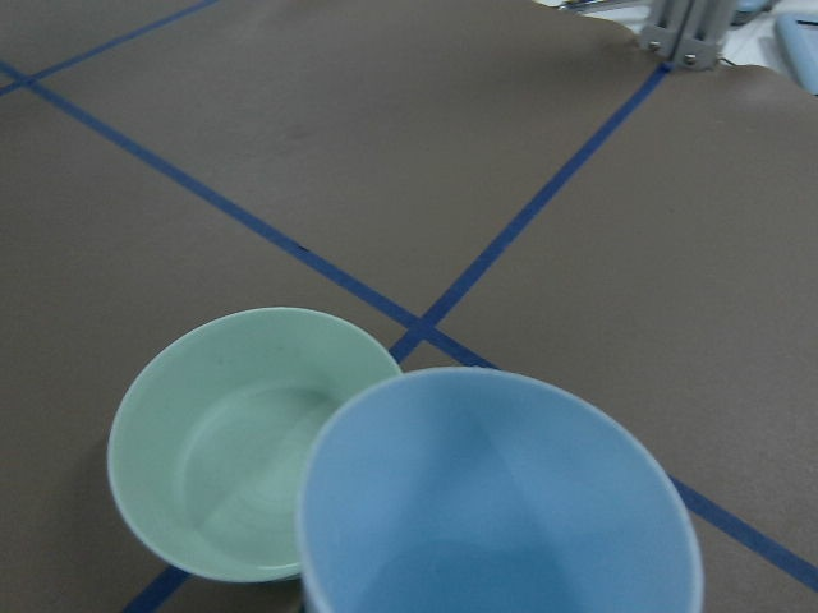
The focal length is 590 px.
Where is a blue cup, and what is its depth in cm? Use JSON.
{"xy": [467, 491], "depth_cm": 15.2}
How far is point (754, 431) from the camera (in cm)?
29.1
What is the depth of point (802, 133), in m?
0.46
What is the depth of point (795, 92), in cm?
49.3
